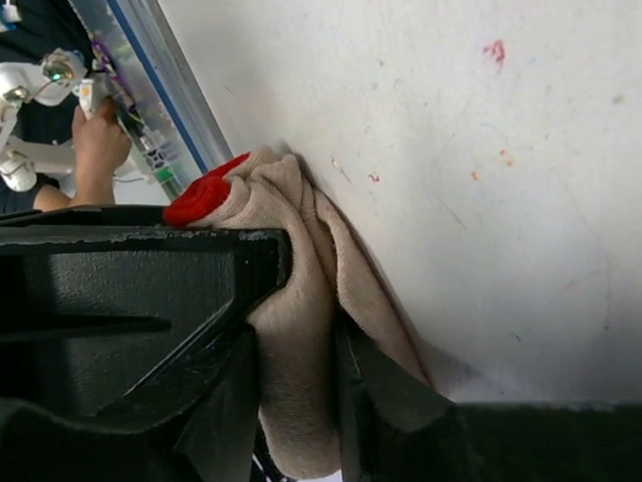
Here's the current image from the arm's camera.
(1) how much farther is the spot at [235, 255] compared to the spot at [179, 424]
(in millimeters) No need to be exact. Tell me briefly.
Solution: Estimated 50 mm.
(2) depth from camera for the spot at [266, 314]
(in millimeters) No need to be exact. Tell me briefly.
Solution: About 116 mm.
(3) Compute the depth of the spot at [232, 245] in camera coordinates. (in millimeters) No need to be exact. Tell me briefly.
Solution: That's 112 mm.
(4) depth of the spot at [263, 44]
(in millimeters) No need to be exact. Tell me briefly.
Solution: Somewhere near 102 mm.
(5) Camera-to-spot at [309, 155] range, in millimeters? No need to be exact. Tell me briefly.
Solution: That's 113 mm.
(6) depth from camera for the spot at [108, 248]
(in millimeters) No need to be exact. Tell me briefly.
Solution: I'd say 112 mm.
